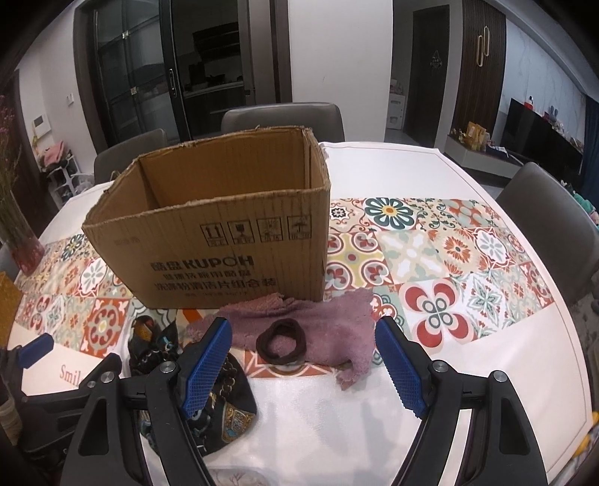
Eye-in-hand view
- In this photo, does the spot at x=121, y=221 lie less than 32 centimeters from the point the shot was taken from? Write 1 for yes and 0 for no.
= 1
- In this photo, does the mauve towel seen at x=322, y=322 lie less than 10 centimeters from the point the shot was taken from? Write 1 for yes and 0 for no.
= 0
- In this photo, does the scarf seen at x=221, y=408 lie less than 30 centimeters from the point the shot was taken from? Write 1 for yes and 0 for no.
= 1
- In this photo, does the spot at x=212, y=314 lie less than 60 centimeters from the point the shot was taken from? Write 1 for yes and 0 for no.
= 1
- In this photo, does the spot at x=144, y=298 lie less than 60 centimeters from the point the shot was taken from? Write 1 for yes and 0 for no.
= 1
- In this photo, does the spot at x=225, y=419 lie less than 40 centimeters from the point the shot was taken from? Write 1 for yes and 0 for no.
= 1
